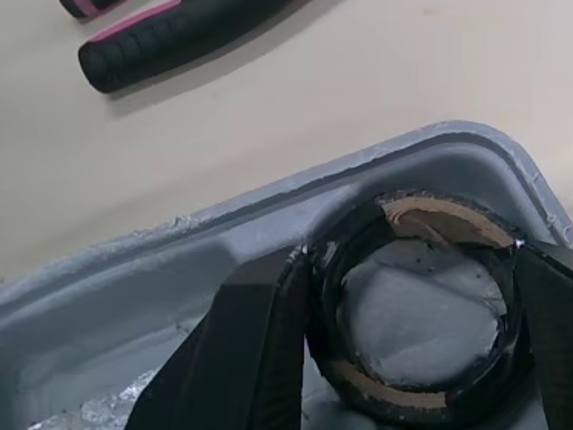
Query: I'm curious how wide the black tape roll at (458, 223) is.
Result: Roughly 3.7 centimeters.
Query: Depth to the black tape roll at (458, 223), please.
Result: Roughly 11.4 centimeters from the viewpoint.
